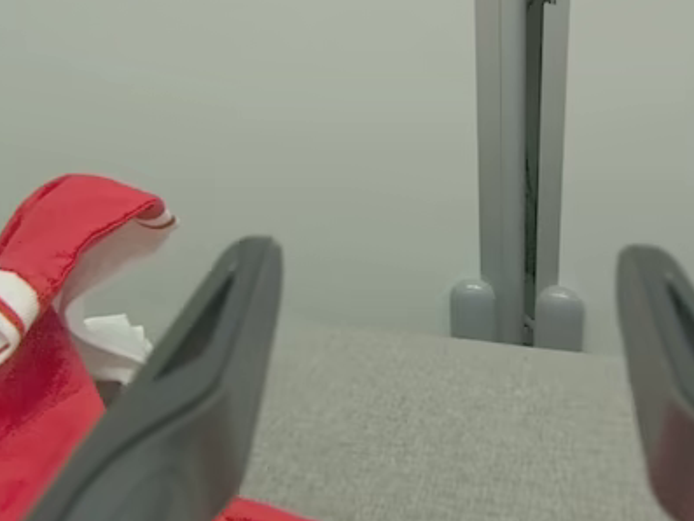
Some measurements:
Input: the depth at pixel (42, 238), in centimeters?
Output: Close to 31.8 centimeters.
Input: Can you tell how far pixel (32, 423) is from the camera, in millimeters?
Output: It's 295 millimeters away.
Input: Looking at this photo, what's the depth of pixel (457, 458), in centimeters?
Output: It's roughly 31.6 centimeters from the lens.
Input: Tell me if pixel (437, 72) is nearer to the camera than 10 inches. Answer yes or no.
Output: No.
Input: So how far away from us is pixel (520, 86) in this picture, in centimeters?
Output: Close to 60.9 centimeters.
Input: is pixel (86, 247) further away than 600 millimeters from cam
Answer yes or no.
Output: No.
